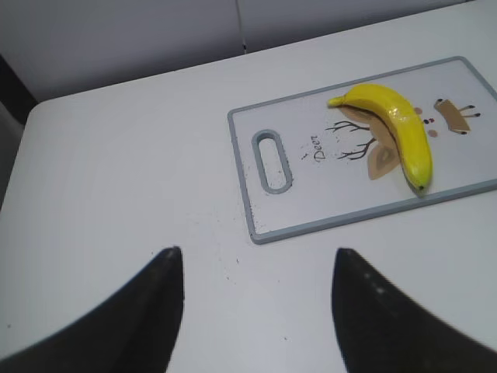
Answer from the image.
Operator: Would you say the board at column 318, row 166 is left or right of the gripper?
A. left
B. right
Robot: B.
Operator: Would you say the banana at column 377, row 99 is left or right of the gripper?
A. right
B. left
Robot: A.
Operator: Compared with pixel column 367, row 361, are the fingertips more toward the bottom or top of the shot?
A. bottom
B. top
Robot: B.
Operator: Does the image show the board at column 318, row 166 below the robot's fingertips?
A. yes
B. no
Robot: B.
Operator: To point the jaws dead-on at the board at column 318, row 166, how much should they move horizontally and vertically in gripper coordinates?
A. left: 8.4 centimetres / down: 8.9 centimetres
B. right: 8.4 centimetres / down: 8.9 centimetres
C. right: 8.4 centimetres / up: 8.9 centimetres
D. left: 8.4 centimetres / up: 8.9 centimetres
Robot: B.
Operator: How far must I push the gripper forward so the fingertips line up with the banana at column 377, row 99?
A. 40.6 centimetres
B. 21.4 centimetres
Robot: A.
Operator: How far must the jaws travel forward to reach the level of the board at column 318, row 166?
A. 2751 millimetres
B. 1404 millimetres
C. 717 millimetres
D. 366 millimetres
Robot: D.
